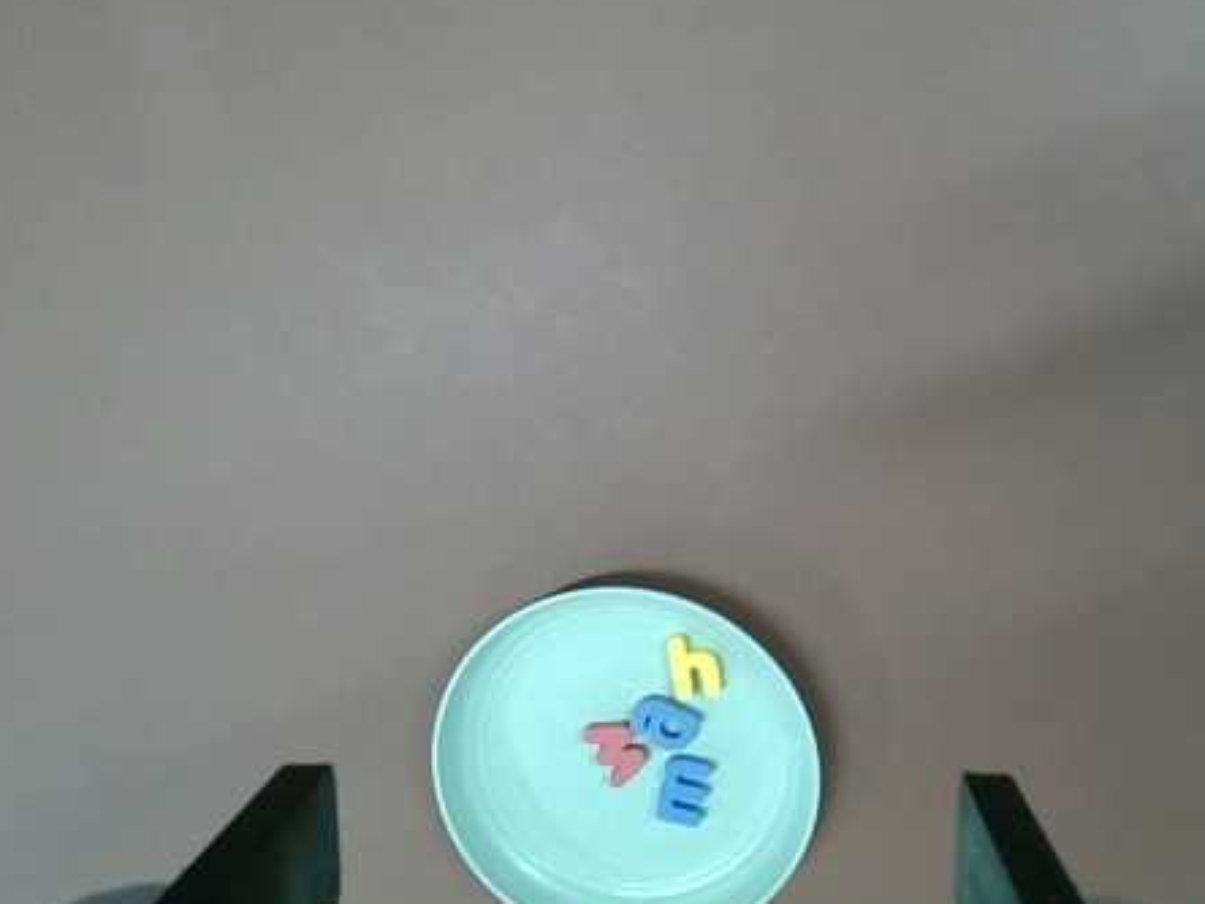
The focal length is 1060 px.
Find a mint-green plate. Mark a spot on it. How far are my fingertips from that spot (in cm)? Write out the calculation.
Where the fingertips would meet: pixel (650, 827), depth ≈ 16.4 cm
Mint-green plate: pixel (574, 851), depth ≈ 56.5 cm
Forward = object depth - fingertip depth = 56.5 - 16.4 = 40.1 cm
Right of the fingertips ≈ -6.7 cm
Down from the fingertips ≈ 16.5 cm
Total distance = √(forward² + right² + down²) = √(40.1² + (-6.7)² + 16.5²) = 43.9 cm
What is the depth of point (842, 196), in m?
0.500
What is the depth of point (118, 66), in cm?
52.1
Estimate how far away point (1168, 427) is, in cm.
50.4
